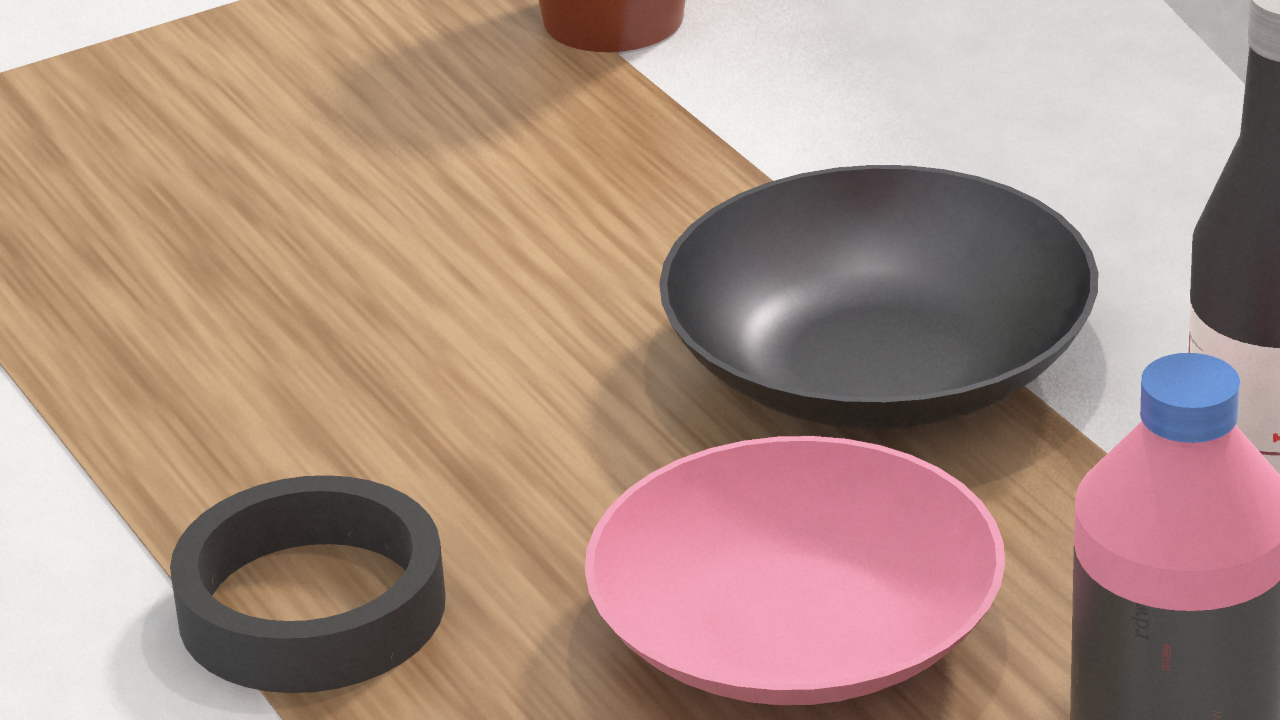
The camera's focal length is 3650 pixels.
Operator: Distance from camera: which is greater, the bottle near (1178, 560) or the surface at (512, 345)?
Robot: The surface at (512, 345) is the farther one.
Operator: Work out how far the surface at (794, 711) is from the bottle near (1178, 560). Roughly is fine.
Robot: That's roughly 0.2 m.
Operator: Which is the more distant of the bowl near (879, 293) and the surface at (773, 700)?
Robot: The bowl near (879, 293) sits farther back.
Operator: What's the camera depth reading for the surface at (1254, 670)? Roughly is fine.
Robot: 1.1 m.
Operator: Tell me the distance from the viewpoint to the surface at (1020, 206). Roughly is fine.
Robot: Roughly 1.4 m.
